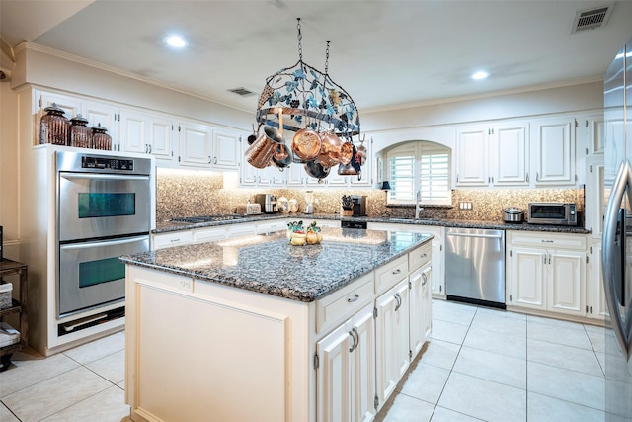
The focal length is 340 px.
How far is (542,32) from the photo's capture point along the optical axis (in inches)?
107

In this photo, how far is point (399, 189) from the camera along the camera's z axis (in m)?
5.28

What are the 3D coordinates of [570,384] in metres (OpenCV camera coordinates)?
(1.82, 1.24, 2.46)

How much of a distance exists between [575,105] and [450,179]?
5.20 feet

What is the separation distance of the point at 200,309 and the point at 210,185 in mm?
3643

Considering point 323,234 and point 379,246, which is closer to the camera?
point 379,246

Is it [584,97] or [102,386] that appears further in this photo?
[584,97]

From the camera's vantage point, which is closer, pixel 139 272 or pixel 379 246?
pixel 139 272

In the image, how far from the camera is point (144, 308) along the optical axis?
201 cm

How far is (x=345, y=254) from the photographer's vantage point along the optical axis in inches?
86.7

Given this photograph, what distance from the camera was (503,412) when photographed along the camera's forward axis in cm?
217

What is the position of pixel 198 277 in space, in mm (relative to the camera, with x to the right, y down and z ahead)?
(-579, 327, 1705)

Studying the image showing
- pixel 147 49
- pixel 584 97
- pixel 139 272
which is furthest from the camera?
pixel 584 97

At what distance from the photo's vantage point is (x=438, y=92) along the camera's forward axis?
4324 millimetres

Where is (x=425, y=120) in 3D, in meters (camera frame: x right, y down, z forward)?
(1.52, -1.26, 4.79)

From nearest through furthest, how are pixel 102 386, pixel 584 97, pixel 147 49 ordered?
pixel 102 386 < pixel 147 49 < pixel 584 97

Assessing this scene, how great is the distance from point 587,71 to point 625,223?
316 cm

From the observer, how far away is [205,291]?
1.74m

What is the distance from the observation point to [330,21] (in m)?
2.53

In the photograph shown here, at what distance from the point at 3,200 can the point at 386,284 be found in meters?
3.50

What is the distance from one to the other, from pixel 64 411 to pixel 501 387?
2896 mm

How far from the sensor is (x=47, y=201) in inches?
111

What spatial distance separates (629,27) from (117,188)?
174 inches
